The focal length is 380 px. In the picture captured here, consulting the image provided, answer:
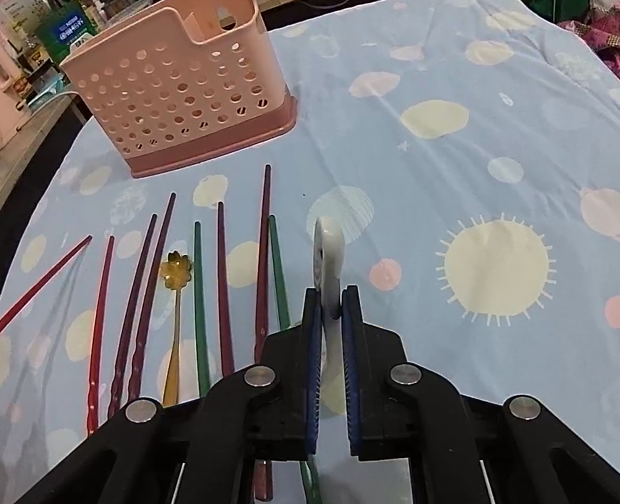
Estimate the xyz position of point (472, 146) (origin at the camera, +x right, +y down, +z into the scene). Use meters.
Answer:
(0.114, -0.072, 0.245)

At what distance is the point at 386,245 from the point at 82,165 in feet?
1.39

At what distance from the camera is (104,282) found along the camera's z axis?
0.974ft

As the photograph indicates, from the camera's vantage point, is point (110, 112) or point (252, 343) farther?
point (110, 112)

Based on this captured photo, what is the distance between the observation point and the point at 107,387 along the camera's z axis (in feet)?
0.77

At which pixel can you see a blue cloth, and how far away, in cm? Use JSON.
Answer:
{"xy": [516, 161], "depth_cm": 22.5}

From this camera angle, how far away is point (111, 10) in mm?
887

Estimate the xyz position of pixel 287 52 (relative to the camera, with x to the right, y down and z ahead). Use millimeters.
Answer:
(-31, -244, 428)

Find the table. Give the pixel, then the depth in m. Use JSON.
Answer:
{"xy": [413, 192], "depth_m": 0.242}

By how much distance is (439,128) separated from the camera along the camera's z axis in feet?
0.87

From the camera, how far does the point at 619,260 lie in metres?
0.17

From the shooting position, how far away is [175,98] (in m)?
0.30

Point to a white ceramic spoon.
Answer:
(328,260)

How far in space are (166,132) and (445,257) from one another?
0.27 meters

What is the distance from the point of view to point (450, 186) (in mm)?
233

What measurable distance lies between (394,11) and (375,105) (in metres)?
0.23

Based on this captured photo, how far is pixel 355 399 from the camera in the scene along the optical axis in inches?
2.81

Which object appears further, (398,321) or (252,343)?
(252,343)

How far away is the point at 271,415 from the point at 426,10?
49.6 centimetres

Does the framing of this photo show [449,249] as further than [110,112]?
No
